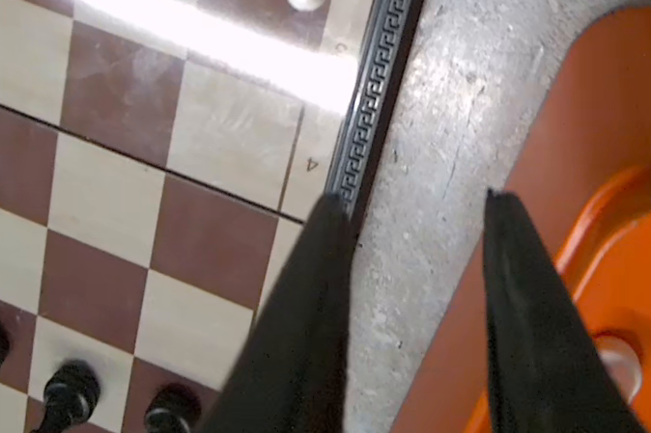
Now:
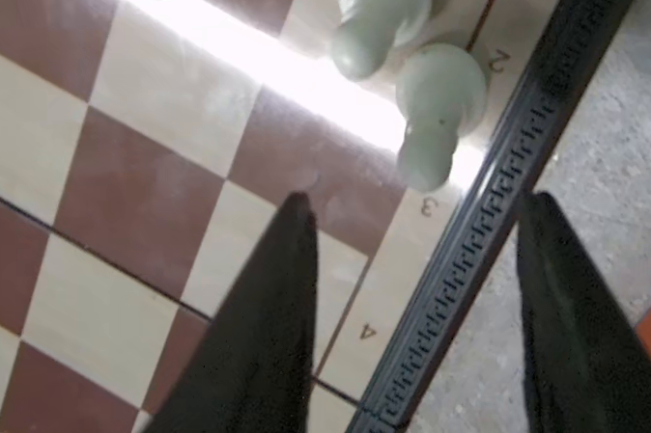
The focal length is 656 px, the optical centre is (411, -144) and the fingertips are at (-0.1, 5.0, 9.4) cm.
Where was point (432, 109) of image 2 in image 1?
out of view
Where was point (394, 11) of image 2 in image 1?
out of view
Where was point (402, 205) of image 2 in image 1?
[320, 54]
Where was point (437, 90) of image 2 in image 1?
out of view
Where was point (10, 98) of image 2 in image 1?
[12, 26]
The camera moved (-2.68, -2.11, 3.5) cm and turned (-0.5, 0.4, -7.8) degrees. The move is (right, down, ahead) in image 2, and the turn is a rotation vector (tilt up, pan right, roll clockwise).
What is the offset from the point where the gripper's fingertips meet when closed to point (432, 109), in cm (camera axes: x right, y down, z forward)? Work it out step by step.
Match in image 1: out of view, so can't triangulate
Estimated depth ≈ 10.4 cm
Right of the camera ≈ 0.3 cm
Down from the camera ≈ 3.8 cm
From the fingertips = (right, down, depth) - fingertips = (0.3, 3.8, 10.4) - (-0.1, 5.0, 9.4) = (0.4, -1.2, 1.0) cm
Is that point where the fingertips would close? maybe
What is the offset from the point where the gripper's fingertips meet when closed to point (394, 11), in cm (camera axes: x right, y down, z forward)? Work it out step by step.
Match in image 1: out of view, so can't triangulate
Estimated depth ≈ 10.4 cm
Right of the camera ≈ -0.3 cm
Down from the camera ≈ 2.3 cm
From the fingertips = (right, down, depth) - fingertips = (-0.3, 2.3, 10.4) - (-0.1, 5.0, 9.4) = (-0.2, -2.7, 1.0) cm
Is that point where the fingertips would close? no
